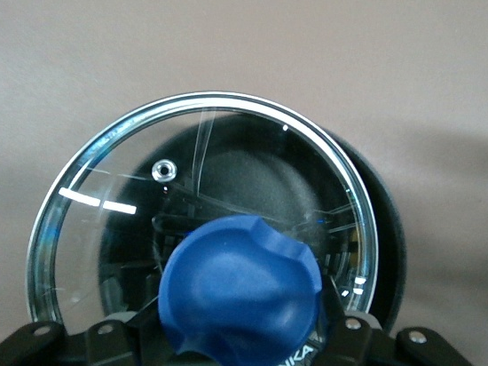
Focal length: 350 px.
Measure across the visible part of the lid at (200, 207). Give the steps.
True span ≈ 19.0 cm
Opposite edges: (36, 220), (367, 195)
Span in the image = √((367 − 36)² + (220 − 195)²) = 332 px
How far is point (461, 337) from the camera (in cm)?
28.8
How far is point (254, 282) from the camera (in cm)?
13.5
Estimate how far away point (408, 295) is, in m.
0.28
